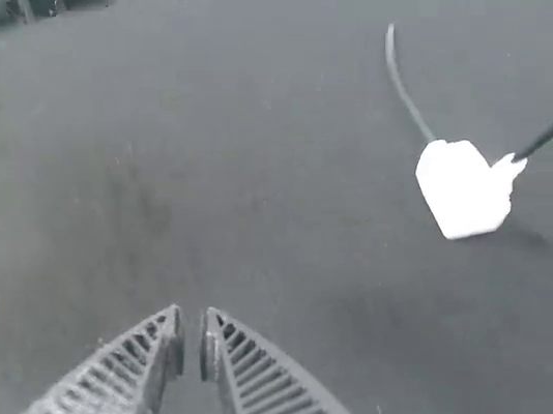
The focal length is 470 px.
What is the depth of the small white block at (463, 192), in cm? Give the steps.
Real size ≈ 4.7 cm
Opposite edges: (450, 239), (476, 148)
Size in pixels = sqrt((476 - 450)^2 + (239 - 148)^2) = 95 px
Depth = focal length * real size / size in pixels = 470 * 4.7 / 95 = 23.3 cm
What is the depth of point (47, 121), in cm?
32.5
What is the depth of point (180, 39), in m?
0.348
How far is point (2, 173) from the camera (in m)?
0.308
